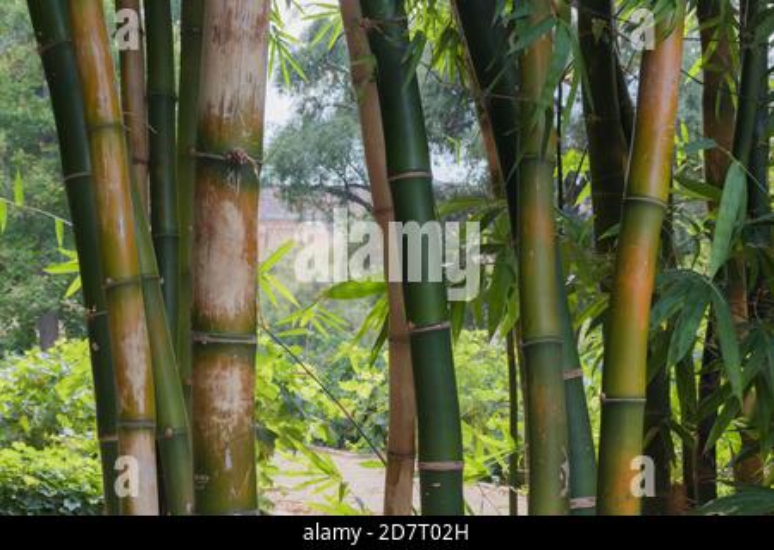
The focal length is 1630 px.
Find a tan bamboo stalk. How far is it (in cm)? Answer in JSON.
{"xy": [638, 272], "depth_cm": 278.0}
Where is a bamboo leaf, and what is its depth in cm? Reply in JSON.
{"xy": [728, 217], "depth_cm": 297.2}
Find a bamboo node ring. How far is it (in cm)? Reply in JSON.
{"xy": [222, 337], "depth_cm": 276.9}
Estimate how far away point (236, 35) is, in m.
2.766
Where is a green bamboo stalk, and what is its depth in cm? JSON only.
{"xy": [164, 382], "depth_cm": 291.5}
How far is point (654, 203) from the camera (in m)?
2.780
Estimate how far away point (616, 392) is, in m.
2.795
